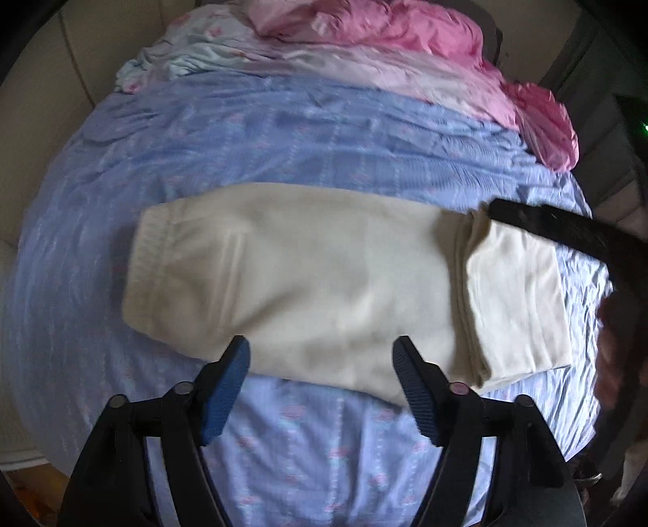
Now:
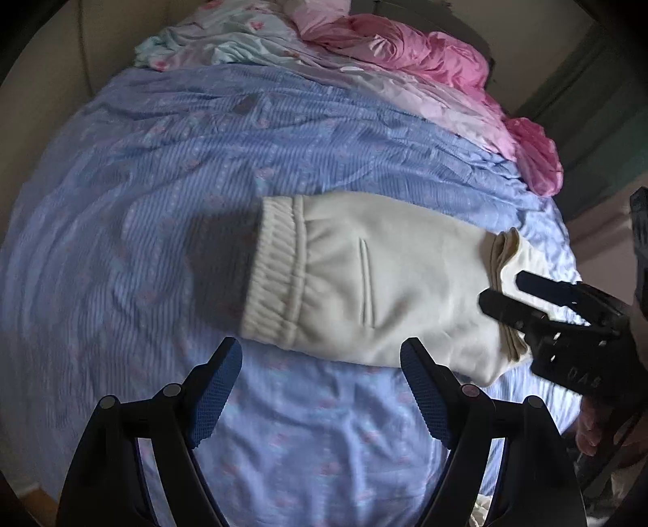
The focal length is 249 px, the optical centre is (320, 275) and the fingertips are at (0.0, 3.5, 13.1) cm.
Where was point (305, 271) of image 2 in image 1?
[164, 272]
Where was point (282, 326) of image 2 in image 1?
[143, 321]
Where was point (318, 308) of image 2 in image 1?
[168, 306]
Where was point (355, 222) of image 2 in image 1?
[235, 216]
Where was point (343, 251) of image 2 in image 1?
[205, 250]
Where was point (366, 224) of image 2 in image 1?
[250, 217]
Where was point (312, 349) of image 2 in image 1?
[171, 344]
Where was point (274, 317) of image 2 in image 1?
[139, 313]
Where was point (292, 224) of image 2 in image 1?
[164, 228]
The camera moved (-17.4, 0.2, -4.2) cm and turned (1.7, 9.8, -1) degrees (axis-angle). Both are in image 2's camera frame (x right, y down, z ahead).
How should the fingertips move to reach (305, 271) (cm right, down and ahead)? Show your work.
Same point in image 1: (164, 272)
Lens distortion: too large to triangulate
Depth ≈ 22.6 cm
Right of the camera = (x − centre x) × depth ÷ focal length = (305 − 320) × 22.6 ÷ 249 = -1.4 cm
Down from the camera = (y − centre y) × depth ÷ focal length = (271 − 275) × 22.6 ÷ 249 = -0.4 cm
From the fingertips = (right, down, depth) − fingertips = (-1.4, -0.4, 22.6) − (0.0, 3.5, 13.1) = (-1.4, -3.9, 9.5) cm
Would the fingertips close on that exact spot? no
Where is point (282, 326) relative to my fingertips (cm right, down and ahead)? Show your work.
Same point in image 1: (143, 321)
Lens distortion: too large to triangulate
Depth ≈ 20.9 cm
Right of the camera ≈ -3.3 cm
Down from the camera ≈ 4.4 cm
From the fingertips = (right, down, depth) − fingertips = (-3.3, 4.4, 20.9) − (0.0, 3.5, 13.1) = (-3.3, 0.9, 7.8) cm
Would the fingertips close on that exact spot? no
